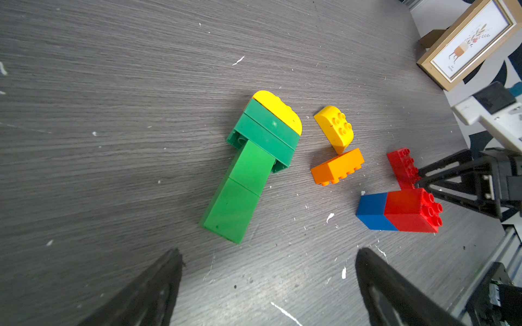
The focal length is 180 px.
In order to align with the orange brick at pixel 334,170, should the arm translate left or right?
Right.
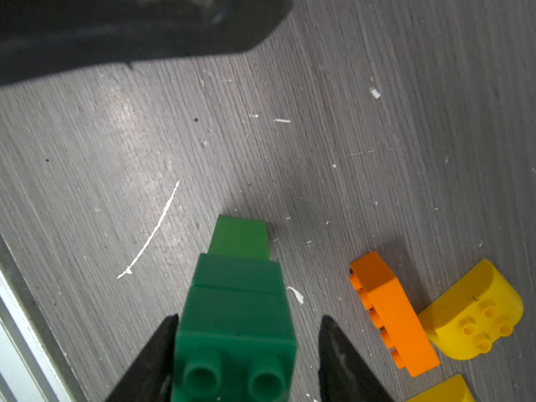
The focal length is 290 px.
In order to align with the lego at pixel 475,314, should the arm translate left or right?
Right.
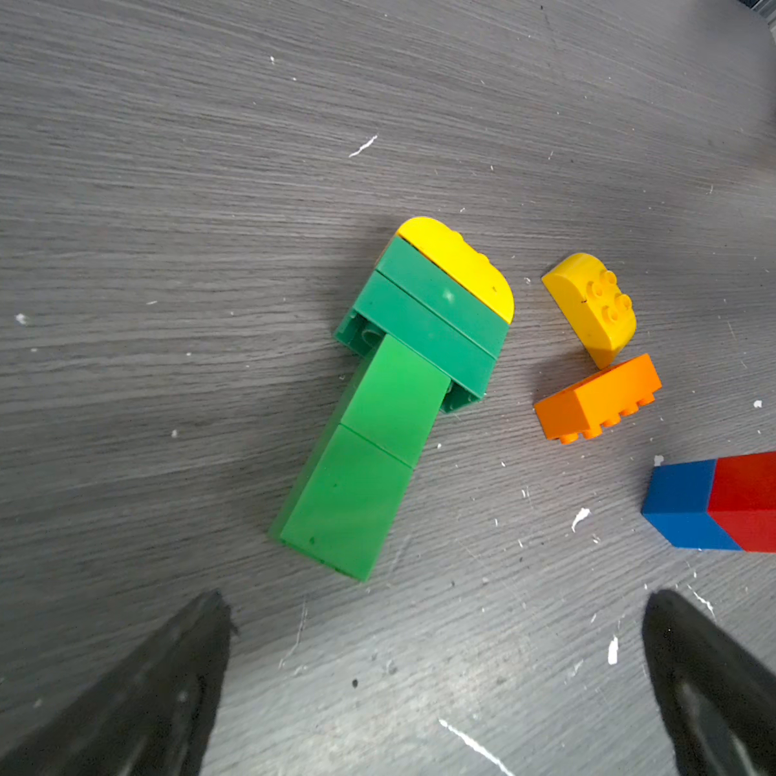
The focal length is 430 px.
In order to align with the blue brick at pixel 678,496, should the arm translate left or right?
Right.
